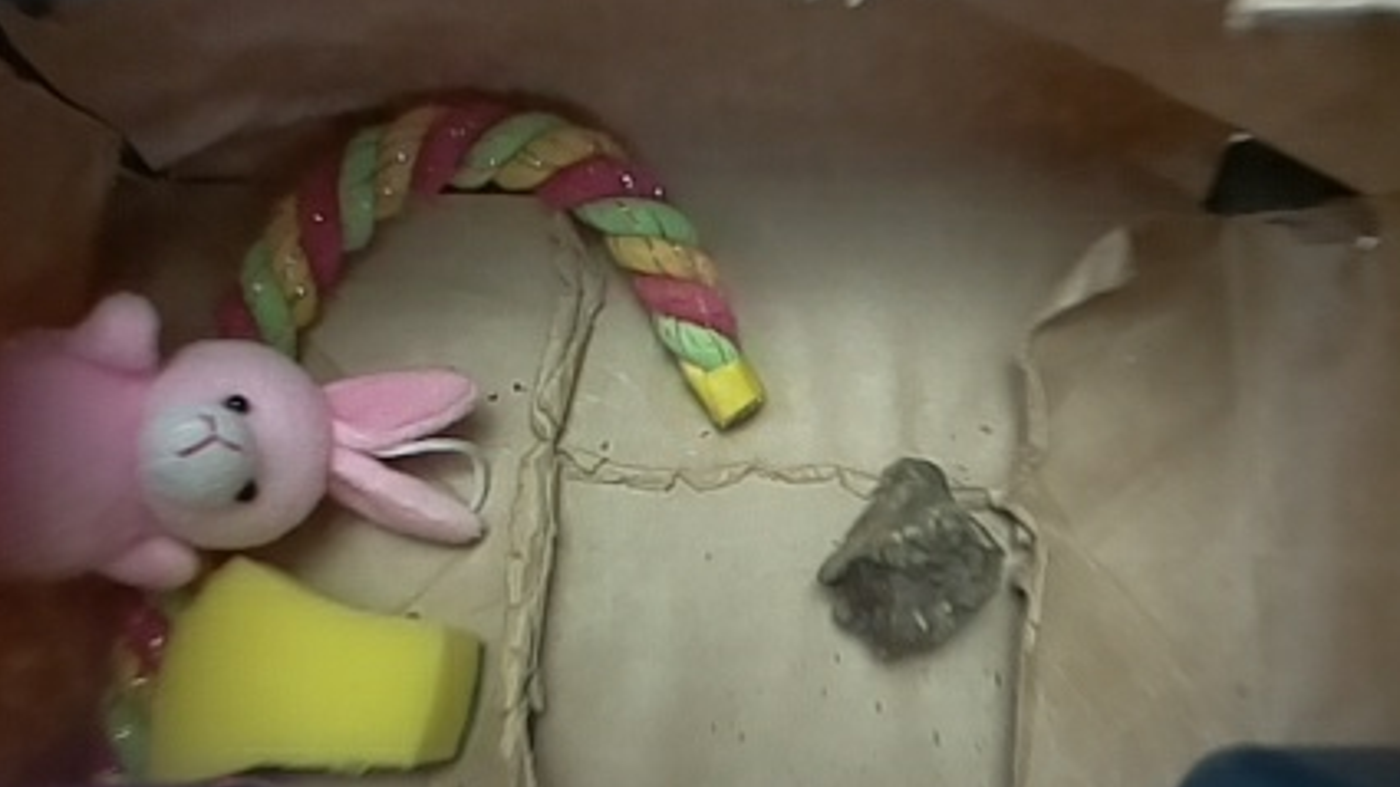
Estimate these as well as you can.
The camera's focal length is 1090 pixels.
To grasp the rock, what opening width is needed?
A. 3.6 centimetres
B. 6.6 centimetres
A.
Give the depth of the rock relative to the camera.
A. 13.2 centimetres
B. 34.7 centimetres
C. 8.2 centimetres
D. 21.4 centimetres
D.
